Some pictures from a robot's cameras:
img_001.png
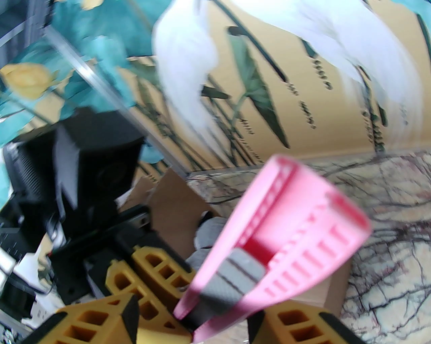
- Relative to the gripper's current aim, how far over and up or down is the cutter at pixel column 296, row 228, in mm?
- 25 mm right, 46 mm up
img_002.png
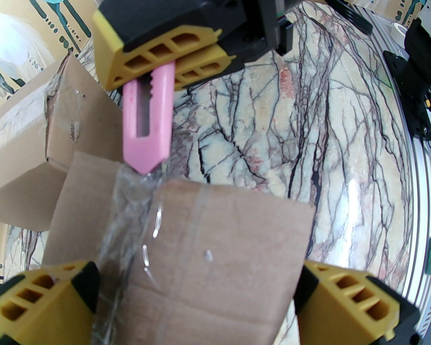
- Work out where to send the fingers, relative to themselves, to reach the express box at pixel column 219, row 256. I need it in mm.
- 14 mm right, 16 mm up, 6 mm back
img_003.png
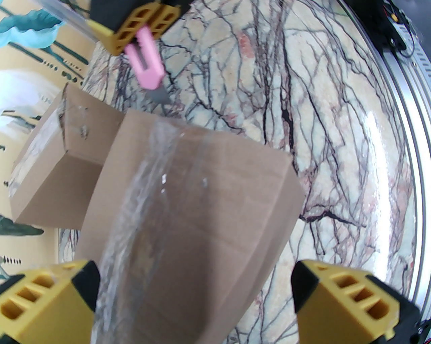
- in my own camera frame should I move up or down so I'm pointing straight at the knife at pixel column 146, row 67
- up
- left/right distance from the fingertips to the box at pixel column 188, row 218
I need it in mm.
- 3 mm right
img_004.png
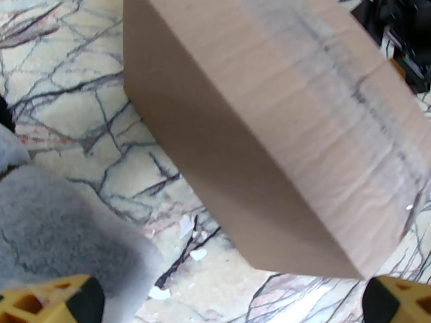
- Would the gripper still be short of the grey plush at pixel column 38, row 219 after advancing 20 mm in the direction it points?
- yes
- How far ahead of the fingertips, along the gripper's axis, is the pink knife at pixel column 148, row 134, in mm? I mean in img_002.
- 37 mm
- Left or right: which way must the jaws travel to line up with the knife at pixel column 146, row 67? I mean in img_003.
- left
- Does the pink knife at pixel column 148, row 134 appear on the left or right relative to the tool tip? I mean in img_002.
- left
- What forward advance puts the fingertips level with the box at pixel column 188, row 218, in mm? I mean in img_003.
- 33 mm
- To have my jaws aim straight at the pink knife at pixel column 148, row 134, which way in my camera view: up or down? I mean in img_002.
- up
